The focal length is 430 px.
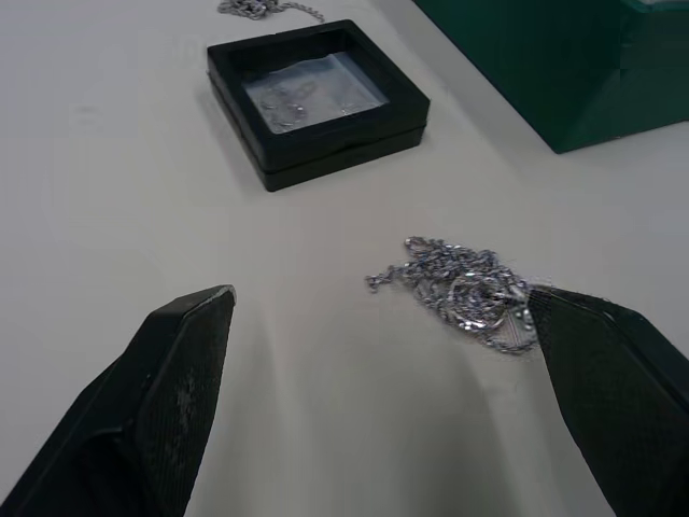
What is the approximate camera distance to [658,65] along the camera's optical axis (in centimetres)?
14.8

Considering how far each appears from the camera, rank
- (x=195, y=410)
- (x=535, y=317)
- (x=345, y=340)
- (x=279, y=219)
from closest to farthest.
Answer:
(x=195, y=410), (x=535, y=317), (x=345, y=340), (x=279, y=219)

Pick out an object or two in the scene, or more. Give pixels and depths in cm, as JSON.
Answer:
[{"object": "case", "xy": [317, 101], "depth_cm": 17.7}]

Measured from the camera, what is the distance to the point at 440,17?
0.227 meters

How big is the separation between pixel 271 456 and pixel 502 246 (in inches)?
4.00

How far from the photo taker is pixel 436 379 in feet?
0.399

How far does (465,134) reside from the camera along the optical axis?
18.3 cm

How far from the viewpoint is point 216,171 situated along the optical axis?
0.164 meters

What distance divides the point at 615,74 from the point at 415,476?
14.6 cm

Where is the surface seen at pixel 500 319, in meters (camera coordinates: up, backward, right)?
(-0.019, -0.133, 0.049)

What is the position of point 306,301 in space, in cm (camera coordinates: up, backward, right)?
(-1.3, -13.4, -1.2)

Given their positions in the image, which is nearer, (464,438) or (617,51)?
(464,438)

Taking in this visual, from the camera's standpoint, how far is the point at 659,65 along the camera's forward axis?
0.148 m

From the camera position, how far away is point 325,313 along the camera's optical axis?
0.433ft

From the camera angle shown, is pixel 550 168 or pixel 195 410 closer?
pixel 195 410

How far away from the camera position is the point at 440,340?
12.9cm

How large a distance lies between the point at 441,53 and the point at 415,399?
7.03 inches
